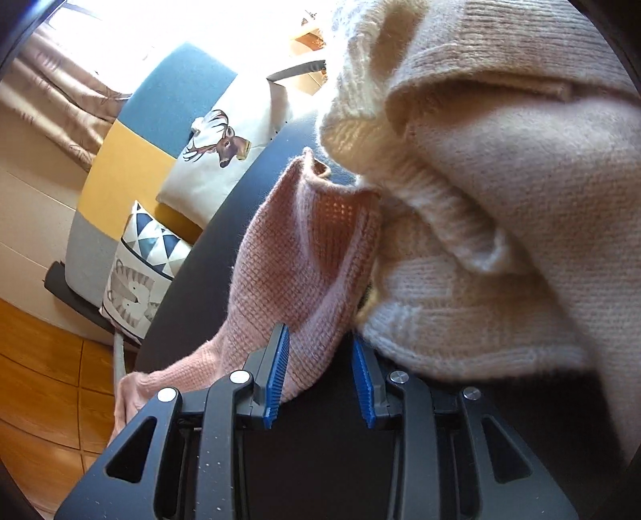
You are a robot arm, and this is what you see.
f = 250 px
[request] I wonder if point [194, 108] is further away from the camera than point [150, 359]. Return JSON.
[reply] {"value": true}
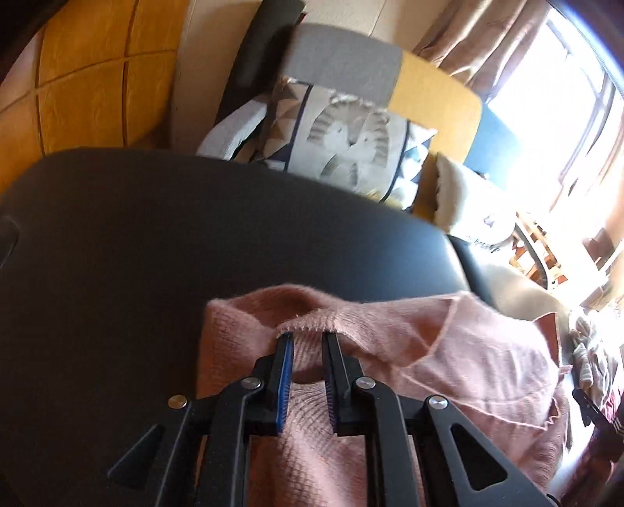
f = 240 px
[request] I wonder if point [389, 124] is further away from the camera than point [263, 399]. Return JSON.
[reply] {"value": true}
